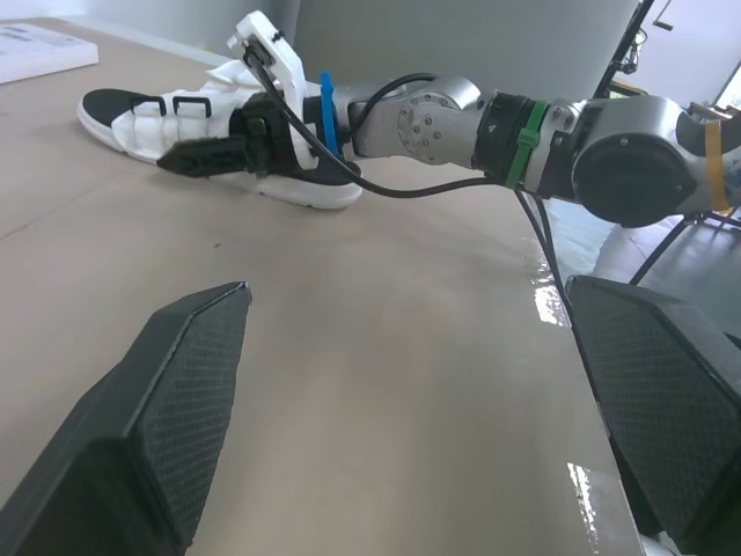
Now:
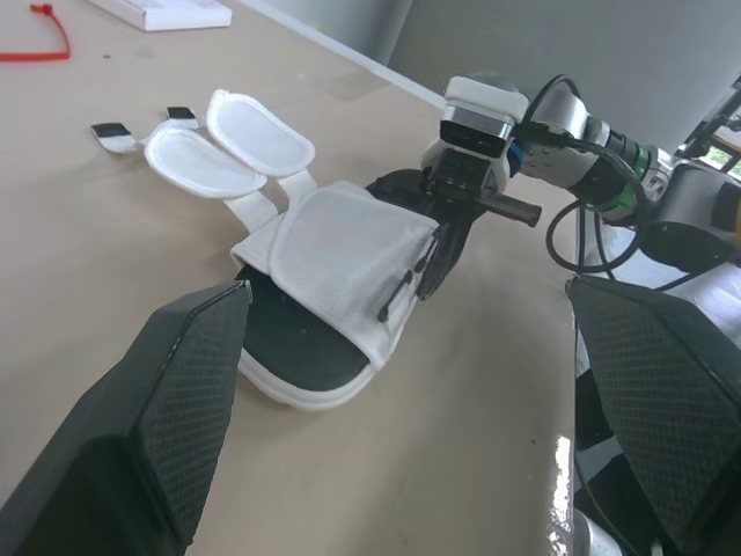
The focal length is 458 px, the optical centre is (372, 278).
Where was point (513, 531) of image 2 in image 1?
out of view
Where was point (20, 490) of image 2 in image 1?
on the gripper
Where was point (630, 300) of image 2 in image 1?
on the gripper
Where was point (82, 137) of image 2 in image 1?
out of view
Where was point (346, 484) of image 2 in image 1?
out of view
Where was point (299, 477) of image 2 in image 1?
out of view
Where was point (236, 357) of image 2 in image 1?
on the gripper
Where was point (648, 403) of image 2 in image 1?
on the gripper
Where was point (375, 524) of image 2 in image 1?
out of view
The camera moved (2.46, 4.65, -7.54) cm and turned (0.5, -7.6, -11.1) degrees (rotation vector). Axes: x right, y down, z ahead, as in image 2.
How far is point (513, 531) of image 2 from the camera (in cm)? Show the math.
In image 1: out of view, so can't triangulate
Depth by eye ≈ 21.7 cm
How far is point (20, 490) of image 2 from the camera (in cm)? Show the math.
In image 1: it moves with the camera, so can't triangulate
Depth by eye ≈ 5.3 cm
